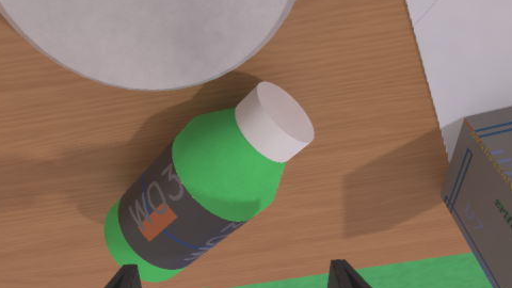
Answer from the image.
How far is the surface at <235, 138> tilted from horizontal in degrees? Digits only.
64

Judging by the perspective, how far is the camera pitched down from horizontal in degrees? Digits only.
42

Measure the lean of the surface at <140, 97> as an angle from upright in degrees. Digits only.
90

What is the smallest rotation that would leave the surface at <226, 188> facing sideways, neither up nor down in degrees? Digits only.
53

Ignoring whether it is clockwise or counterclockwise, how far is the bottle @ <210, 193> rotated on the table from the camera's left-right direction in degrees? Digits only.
49

